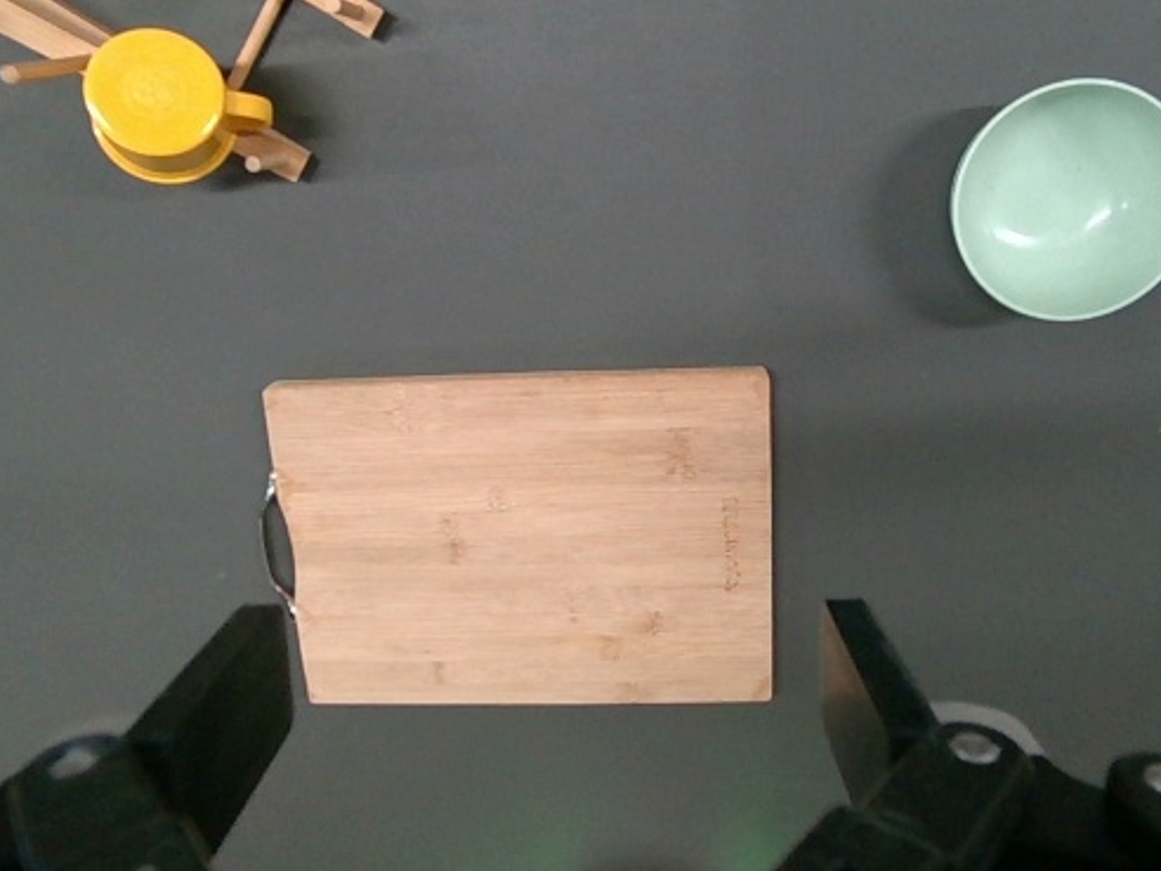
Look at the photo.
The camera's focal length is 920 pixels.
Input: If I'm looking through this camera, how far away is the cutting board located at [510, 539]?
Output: 24.2 inches.
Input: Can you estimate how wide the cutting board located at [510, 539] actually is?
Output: My estimate is 12.8 inches.
